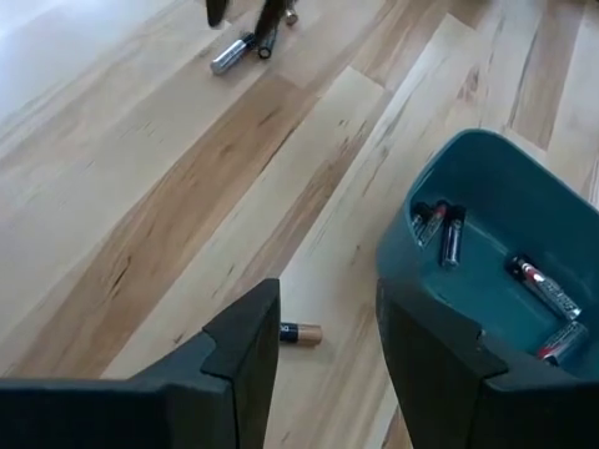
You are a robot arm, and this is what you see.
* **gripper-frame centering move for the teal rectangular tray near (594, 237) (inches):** right: 6.4 / down: 1.2
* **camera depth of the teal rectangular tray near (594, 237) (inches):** 9.2
